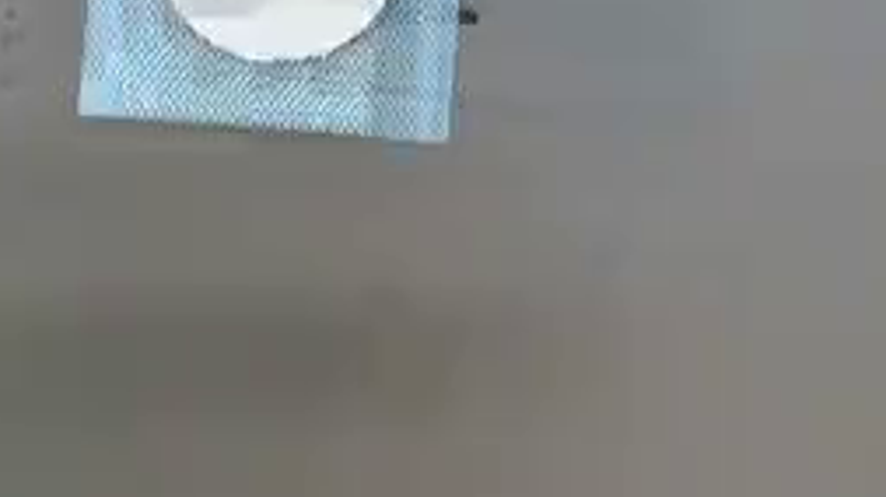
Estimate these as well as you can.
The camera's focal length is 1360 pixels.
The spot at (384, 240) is 0 mm above the tabletop.
